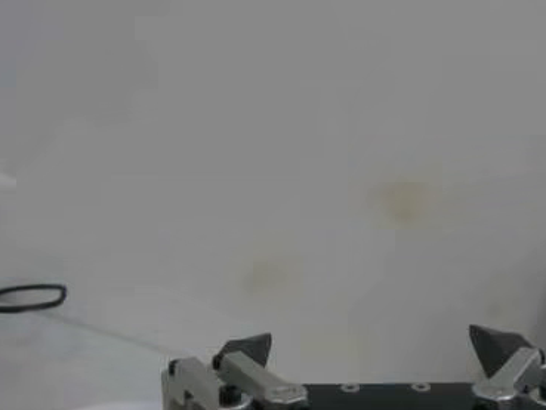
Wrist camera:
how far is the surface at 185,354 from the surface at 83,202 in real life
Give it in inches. Straight line: 9.9 inches.
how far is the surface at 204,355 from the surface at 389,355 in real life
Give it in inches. Straight line: 10.9 inches.
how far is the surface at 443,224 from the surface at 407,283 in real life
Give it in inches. Straight line: 4.2 inches.
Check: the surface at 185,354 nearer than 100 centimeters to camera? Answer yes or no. Yes.
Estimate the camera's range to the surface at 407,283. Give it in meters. That's 0.725 meters.
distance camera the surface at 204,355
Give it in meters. It's roughly 0.711 meters from the lens.
